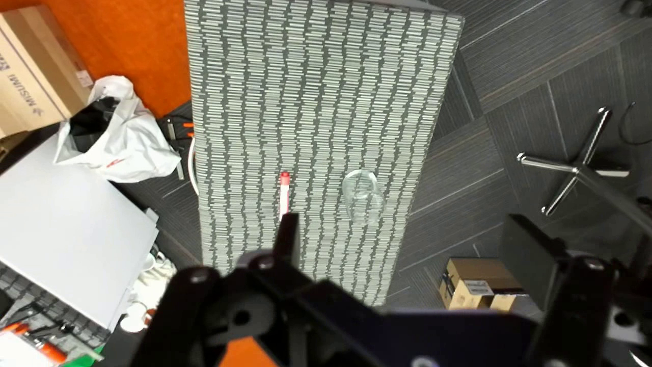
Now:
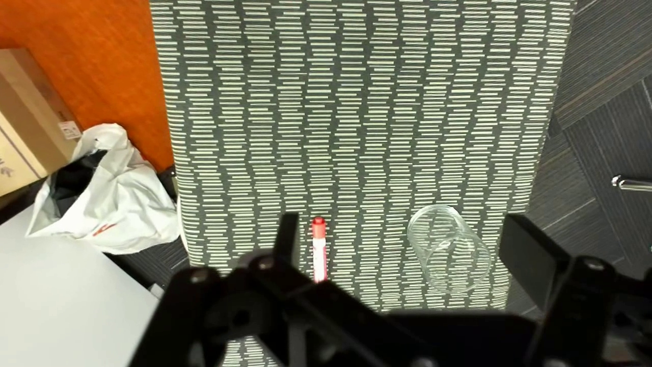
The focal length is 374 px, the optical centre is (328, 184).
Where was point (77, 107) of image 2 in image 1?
[88, 58]
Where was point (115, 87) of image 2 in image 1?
[124, 45]
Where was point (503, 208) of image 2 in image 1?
[403, 175]
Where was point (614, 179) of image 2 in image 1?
[519, 155]
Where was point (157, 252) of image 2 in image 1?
[151, 183]
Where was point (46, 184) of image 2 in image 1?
[67, 123]
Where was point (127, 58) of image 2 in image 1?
[135, 22]
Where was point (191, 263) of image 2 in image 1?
[199, 195]
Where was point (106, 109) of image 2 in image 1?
[114, 62]
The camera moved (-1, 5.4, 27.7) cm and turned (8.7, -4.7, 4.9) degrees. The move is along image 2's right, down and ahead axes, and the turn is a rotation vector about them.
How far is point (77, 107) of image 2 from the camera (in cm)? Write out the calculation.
Same point in image 1: (88, 58)
Lens distortion: small
Corrected for the turn = (88, 58) rotated by (-8.7, 4.7, -4.9) degrees = (130, 141)
Disparity in x = 130 − 77 = 53 px
Pixels from centre = 130 − 328 = -198 px
Depth = (focal length × move right − pixels from centre × move ahead) / disparity = (374 × (-1) − (-198) × 27.7) / 53 = (-374 − (-5484.6)) / 53 = 5110.6 / 53 = 96.4 cm
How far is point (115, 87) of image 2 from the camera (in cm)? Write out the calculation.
Same point in image 1: (124, 45)
Lens distortion: small
Corrected for the turn = (124, 45) rotated by (-8.7, 4.7, -4.9) degrees = (161, 126)
Disparity in x = 161 − 115 = 46 px
Pixels from centre = 161 − 328 = -167 px
Depth = (focal length × move right − pixels from centre × move ahead) / disparity = (374 × (-1) − (-167) × 27.7) / 46 = (-374 − (-4625.9)) / 46 = 4251.9 / 46 = 92.4 cm
